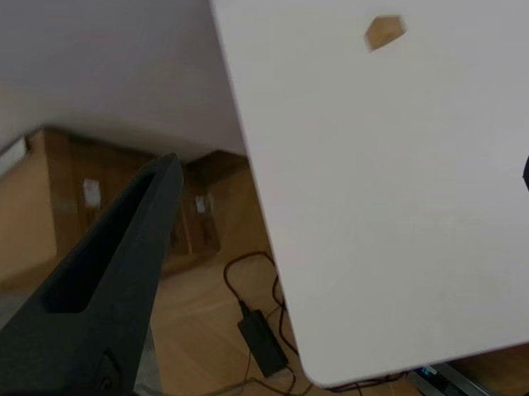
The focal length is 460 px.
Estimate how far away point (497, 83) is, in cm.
49.7
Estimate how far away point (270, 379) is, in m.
1.415
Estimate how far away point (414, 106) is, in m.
0.536
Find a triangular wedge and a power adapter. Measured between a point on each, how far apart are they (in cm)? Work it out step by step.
Triangular wedge: pixel (385, 31), depth ~ 54.6 cm
Power adapter: pixel (262, 342), depth ~ 142.7 cm
Gap across the image ~ 71.8 cm
Depth gap = 142.7 - 54.6 = 88.1 cm
Distance = sqrt(gap across the image**2 + depth gap**2) = sqrt(71.8**2 + 88.1**2) = 113.7 cm
